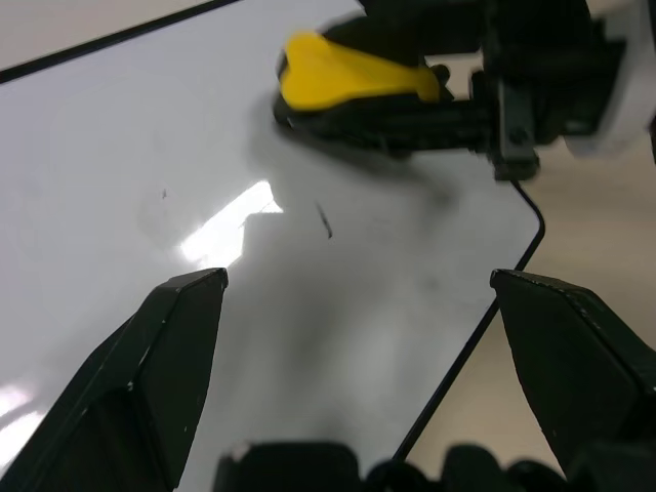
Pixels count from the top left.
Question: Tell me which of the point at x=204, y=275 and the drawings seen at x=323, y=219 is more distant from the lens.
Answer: drawings seen at x=323, y=219

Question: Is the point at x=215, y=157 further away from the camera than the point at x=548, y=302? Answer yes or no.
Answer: Yes.

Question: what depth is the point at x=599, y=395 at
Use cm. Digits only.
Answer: 6.5

